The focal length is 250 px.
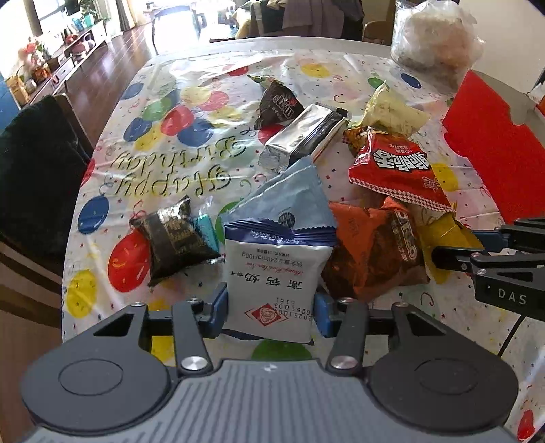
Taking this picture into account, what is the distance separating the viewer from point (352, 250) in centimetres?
15.1

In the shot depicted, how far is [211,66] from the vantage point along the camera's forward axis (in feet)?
1.178

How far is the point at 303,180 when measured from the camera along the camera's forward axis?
17.0cm

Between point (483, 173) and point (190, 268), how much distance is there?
1.220ft

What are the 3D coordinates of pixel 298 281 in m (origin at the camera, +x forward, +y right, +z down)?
(0.136, 0.015, 0.029)

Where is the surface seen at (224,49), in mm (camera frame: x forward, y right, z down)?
(403, -88, -344)

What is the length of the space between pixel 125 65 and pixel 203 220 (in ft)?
10.073

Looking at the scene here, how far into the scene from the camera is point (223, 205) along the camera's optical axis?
219 mm

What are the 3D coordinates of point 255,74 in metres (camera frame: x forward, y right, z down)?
(0.344, -0.022, -0.236)

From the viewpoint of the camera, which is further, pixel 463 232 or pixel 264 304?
pixel 463 232

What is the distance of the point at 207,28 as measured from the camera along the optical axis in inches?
103.88

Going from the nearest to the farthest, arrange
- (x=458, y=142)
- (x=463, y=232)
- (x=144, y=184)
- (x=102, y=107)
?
(x=463, y=232)
(x=144, y=184)
(x=458, y=142)
(x=102, y=107)

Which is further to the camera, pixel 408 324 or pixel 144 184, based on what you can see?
pixel 144 184

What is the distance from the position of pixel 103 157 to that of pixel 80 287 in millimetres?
159

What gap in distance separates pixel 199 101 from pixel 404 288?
0.321 metres

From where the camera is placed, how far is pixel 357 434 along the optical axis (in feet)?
0.115

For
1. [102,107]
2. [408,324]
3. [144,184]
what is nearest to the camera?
[408,324]

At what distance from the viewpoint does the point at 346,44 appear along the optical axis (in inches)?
17.65

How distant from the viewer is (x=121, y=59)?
2.255 meters

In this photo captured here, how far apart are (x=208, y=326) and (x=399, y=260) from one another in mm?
124

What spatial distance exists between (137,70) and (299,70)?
257.7 cm

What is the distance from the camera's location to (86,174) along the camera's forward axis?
23.8cm

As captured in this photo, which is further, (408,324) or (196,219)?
(196,219)
